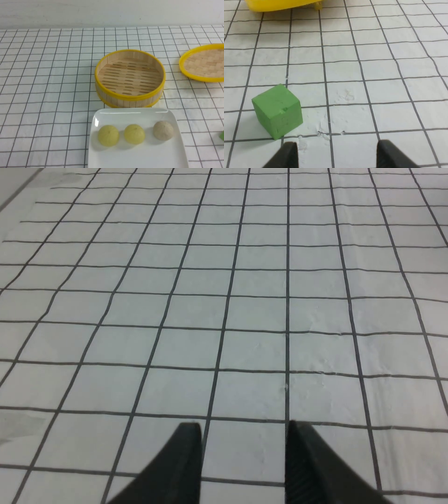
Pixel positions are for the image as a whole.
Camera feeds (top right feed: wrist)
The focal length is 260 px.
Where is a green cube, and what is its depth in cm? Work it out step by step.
Position in the image: (277, 111)
Opposite edges: (266, 90), (291, 130)
Apparent size = √((291 − 266)² + (130 − 90)²) = 47 px
True size ≈ 4.6 cm
Depth = focal length × true size / apparent size = 260 × 4.6 / 47 = 25.4 cm
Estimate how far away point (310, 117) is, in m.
0.277
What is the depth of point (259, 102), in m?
0.246
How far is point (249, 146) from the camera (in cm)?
25.3
